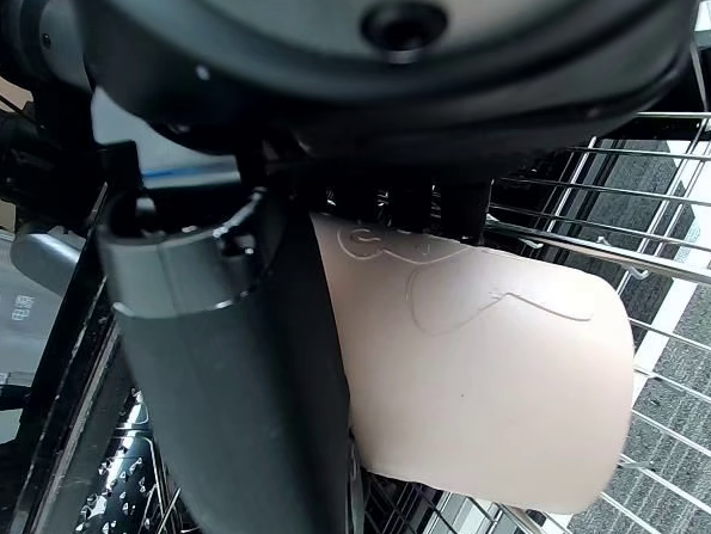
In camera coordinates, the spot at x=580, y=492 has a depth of 9 centimetres.
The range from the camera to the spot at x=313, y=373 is 7 centimetres.
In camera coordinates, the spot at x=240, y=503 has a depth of 7 centimetres.
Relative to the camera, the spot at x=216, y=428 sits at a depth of 6 centimetres.
